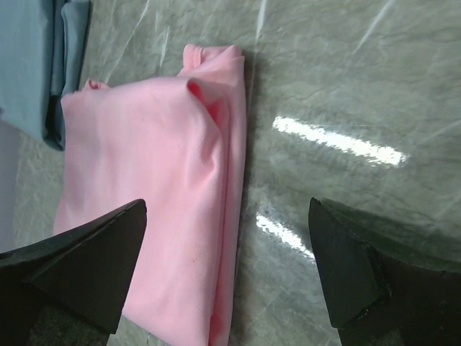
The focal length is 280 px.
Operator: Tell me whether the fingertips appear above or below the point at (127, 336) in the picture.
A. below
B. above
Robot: B
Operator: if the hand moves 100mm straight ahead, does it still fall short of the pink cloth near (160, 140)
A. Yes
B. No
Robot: B
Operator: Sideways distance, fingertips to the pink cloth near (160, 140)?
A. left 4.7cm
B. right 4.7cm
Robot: A
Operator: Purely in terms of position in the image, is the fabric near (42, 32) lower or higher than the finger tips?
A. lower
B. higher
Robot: B
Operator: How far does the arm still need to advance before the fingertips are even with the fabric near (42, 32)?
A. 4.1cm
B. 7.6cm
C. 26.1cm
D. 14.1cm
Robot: C
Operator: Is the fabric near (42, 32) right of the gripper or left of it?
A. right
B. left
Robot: B
